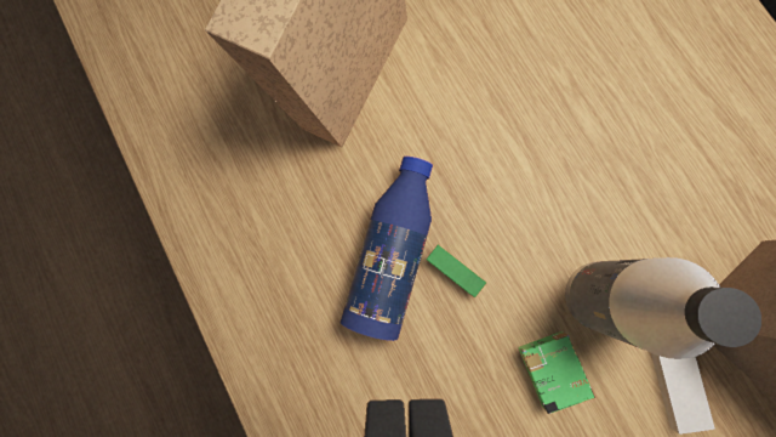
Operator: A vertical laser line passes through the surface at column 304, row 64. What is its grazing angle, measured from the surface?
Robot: Approx. 0 deg
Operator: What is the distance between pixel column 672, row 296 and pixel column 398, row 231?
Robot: Approx. 0.21 m
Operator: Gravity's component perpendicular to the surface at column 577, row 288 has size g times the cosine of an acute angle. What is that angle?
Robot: Approx. 90 deg
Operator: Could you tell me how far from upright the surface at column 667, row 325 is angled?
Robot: Approx. 27 deg
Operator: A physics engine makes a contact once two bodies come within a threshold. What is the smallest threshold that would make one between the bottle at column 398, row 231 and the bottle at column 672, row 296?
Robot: Approx. 0.14 m
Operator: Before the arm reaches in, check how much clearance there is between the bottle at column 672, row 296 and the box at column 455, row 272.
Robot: Approx. 0.07 m
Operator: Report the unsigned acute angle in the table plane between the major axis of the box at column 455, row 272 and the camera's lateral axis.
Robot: Approx. 39 deg
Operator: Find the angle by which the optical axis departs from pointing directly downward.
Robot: Approx. 10 deg
